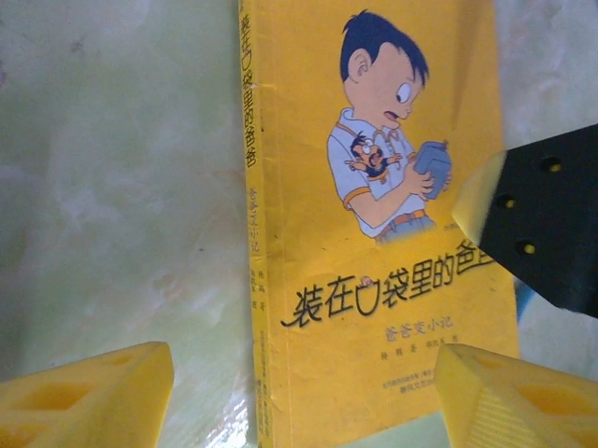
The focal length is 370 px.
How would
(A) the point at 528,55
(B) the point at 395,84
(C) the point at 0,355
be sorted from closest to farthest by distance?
(C) the point at 0,355 → (B) the point at 395,84 → (A) the point at 528,55

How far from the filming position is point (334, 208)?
0.15 metres

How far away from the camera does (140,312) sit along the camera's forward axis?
12.9 centimetres

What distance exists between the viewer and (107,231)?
12.6cm

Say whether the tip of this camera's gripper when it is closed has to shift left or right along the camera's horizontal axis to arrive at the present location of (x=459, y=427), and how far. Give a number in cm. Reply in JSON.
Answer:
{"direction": "right", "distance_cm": 3.5}

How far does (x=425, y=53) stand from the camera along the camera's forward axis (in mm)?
177

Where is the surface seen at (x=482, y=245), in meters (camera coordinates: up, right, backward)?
(-0.008, 0.067, -0.134)

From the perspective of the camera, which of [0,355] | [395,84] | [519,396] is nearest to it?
[519,396]

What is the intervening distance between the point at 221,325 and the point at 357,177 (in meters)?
0.08

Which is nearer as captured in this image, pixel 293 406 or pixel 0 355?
pixel 0 355

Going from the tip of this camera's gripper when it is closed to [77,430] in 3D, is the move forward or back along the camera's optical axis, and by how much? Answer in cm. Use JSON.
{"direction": "back", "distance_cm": 3.8}

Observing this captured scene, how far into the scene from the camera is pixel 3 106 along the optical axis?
0.374ft

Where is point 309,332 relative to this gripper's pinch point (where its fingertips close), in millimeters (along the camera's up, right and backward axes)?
(-12, 3, -46)

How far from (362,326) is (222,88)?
0.369 ft

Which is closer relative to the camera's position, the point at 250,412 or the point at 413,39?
the point at 250,412

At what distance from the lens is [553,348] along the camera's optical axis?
23.5cm

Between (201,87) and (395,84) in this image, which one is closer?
(201,87)

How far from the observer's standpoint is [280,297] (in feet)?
0.45

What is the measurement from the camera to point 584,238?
0.358ft

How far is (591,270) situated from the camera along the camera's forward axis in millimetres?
109

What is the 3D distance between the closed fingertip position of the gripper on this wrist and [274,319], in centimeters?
4.1

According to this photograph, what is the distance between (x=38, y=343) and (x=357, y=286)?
0.11 meters

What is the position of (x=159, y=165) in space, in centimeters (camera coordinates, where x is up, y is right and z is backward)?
(2.1, -5.1, -13.4)

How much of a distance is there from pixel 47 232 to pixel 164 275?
0.130 feet

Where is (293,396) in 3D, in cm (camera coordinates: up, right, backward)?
(-6.5, -0.2, -13.7)

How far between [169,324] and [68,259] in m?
0.04
